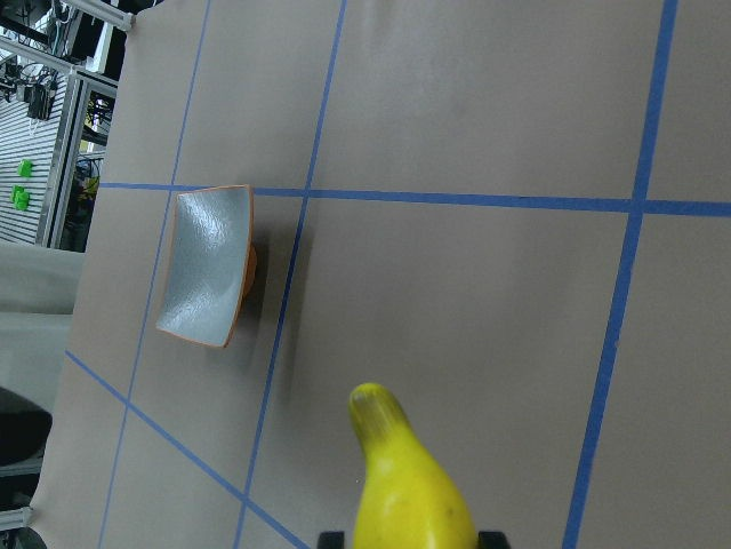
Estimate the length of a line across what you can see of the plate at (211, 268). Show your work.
Physical size ≈ 21.2 cm
Edge pixels: (198, 342), (223, 186)
Apparent size = sqrt((223 - 198)^2 + (342 - 186)^2) = 158 px
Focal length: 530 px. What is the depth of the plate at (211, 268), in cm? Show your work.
Distance from the camera = focal length * physical size / apparent size = 530 * 21.2 / 158 = 71.1 cm
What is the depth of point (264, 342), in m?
0.695
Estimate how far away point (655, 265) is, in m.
0.375
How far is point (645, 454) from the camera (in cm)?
36.3
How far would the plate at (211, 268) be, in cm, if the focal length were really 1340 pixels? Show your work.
Distance from the camera = focal length * physical size / apparent size = 1340 * 21.2 / 158 = 179.8 cm
